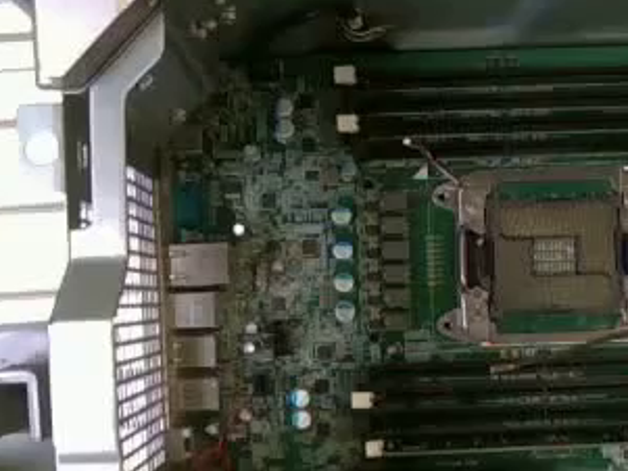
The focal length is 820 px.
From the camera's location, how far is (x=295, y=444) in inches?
14.05

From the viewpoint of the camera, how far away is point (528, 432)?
0.349 metres

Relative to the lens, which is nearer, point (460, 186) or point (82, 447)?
point (82, 447)

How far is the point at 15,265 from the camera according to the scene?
1.241ft

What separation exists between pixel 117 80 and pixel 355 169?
0.150m

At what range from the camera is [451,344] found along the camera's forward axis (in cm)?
35.7

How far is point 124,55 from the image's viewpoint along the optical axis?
0.231 meters

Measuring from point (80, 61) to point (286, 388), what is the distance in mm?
184

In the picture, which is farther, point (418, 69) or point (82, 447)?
point (418, 69)

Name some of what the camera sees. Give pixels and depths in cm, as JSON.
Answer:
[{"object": "green motherboard", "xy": [270, 309], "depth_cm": 36.2}, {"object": "socket", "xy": [560, 259], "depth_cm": 35.3}]

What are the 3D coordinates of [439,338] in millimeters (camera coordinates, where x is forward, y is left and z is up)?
(358, -55, -46)

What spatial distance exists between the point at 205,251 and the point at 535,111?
0.156 meters

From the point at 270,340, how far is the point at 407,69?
133 millimetres

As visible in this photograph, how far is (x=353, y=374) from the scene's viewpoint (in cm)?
35.7

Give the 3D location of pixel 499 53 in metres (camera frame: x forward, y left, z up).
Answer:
(0.366, -0.082, 0.080)

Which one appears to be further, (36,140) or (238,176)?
(238,176)

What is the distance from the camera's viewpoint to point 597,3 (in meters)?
0.320

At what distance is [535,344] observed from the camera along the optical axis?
35.3cm
